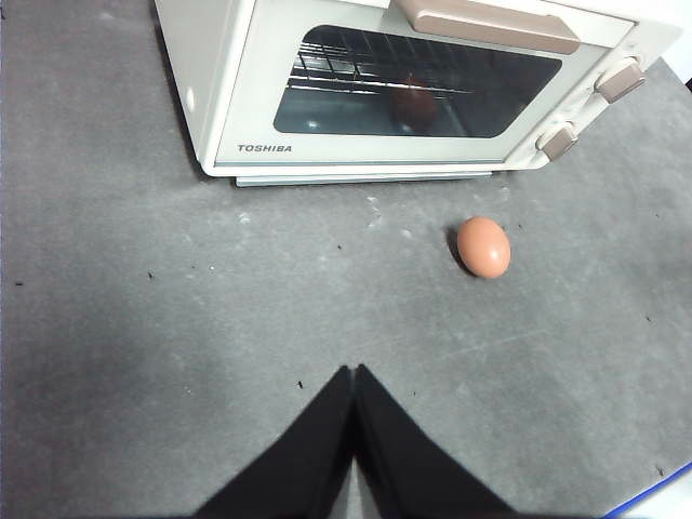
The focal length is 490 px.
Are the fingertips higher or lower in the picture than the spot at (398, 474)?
higher
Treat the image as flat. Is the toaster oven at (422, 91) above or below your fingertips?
above
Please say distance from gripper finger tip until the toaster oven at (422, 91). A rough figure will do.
30 centimeters
